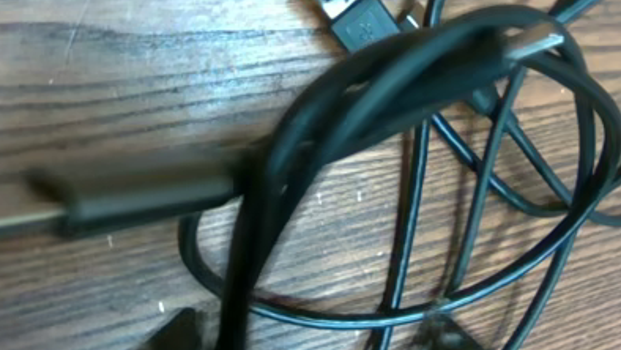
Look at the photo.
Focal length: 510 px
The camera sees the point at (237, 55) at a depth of 14.4 centimetres.
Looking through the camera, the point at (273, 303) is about 15.2 centimetres away.
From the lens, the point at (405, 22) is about 15.8 centimetres away.
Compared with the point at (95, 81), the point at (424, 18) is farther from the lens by 2.5 centimetres.
